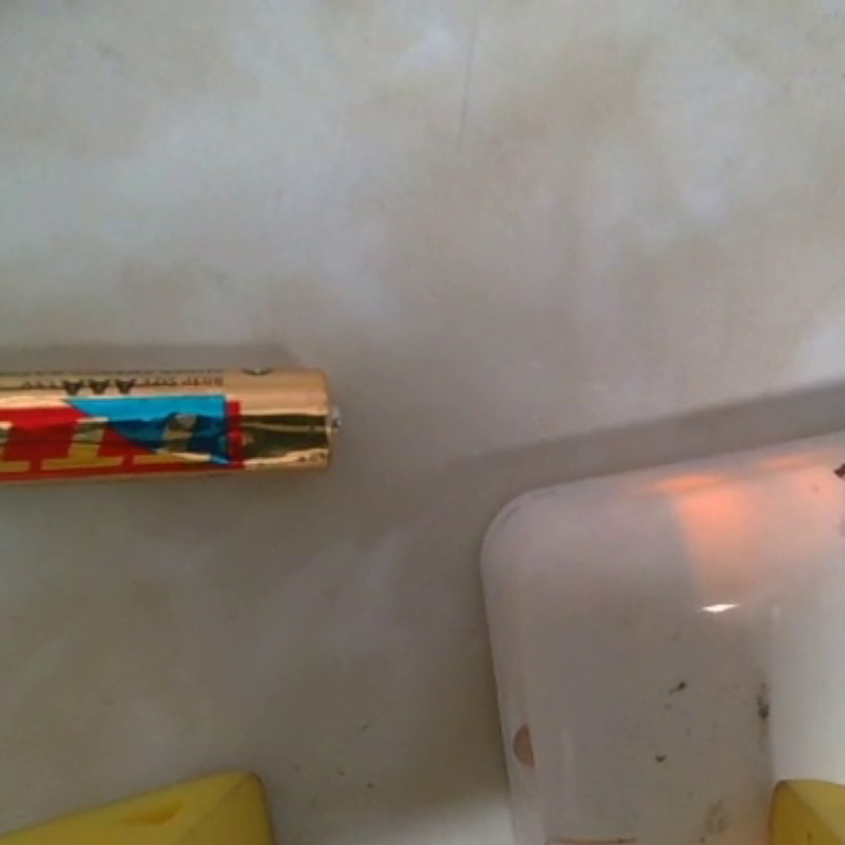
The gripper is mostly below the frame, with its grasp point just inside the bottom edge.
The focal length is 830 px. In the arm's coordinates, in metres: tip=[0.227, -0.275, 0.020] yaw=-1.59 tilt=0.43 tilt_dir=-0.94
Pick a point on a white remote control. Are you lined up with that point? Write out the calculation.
White remote control: pixel (797, 675)
Spot straight below the gripper: (515, 815)
Error right in the image ~ 0.030 m
Error up in the image ~ 0.017 m
Image right, in the arm's axes = (cos(yaw), sin(yaw)) = (cos(-1.59), sin(-1.59)) = (-0.019, -1.000)
Image up, in the arm's axes = (-sin(yaw), cos(yaw)) = (1.000, -0.019)
Move = error right * image right + error up * image up = 0.030 * (-0.019, -1.000) + 0.017 * (1.000, -0.019) = (0.016, -0.030) m
Goal = tip + move = (0.227, -0.275) + (0.016, -0.030) = (0.243, -0.305) m
Length of the move = sqrt(0.016**2 + (-0.030)**2) = 0.034 m
Lined up (within 0.02 m)? 0.034 >= 0.02, so no
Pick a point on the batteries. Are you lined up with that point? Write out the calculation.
Batteries: pixel (81, 422)
Spot straight below the gripper: (515, 815)
Error right in the image ~ -0.040 m
Error up in the image ~ 0.045 m
Image right, in the arm's axes = (cos(yaw), sin(yaw)) = (cos(-1.59), sin(-1.59)) = (-0.019, -1.000)
Image up, in the arm's axes = (-sin(yaw), cos(yaw)) = (1.000, -0.019)
Move = error right * image right + error up * image up = -0.040 * (-0.019, -1.000) + 0.045 * (1.000, -0.019) = (0.046, 0.039) m
Goal = tip + move = (0.227, -0.275) + (0.046, 0.039) = (0.273, -0.236) m
Length of the move = sqrt(0.046**2 + 0.039**2) = 0.060 m
Lined up (within 0.02 m)? 0.060 >= 0.02, so no
